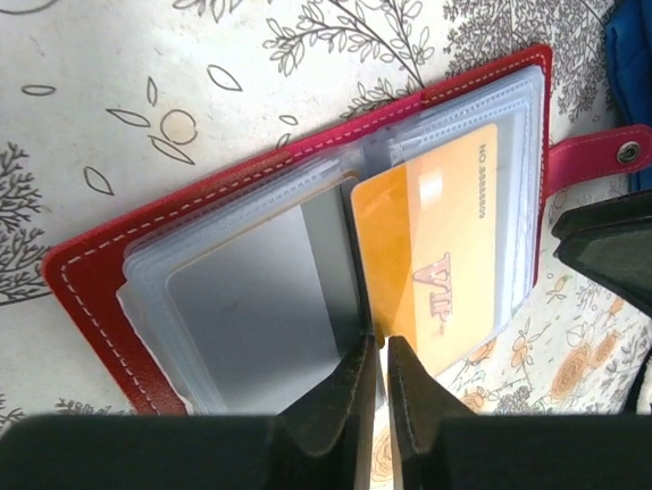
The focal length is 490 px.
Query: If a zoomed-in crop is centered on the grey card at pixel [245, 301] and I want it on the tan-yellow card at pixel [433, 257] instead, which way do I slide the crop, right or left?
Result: right
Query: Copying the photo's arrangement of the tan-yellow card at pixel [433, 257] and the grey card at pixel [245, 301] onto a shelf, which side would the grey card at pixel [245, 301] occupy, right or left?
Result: left
